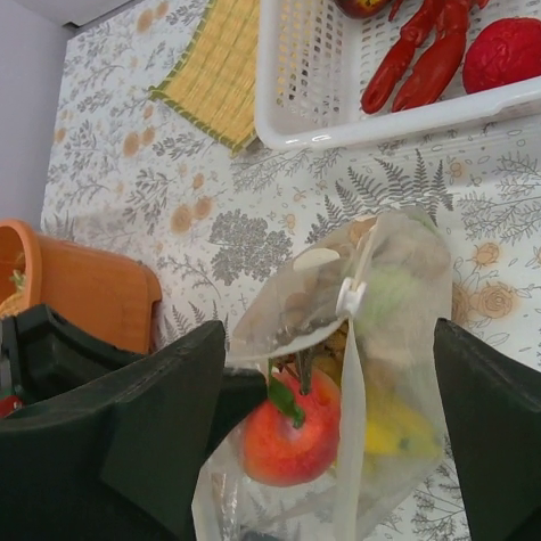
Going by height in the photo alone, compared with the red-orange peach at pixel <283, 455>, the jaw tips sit higher.
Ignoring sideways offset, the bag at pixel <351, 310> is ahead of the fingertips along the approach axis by 2.1 inches.
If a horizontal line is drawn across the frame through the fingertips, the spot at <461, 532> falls below it.
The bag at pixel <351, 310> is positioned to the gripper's right.
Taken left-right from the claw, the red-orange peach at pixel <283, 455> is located 1.1 inches to the left.
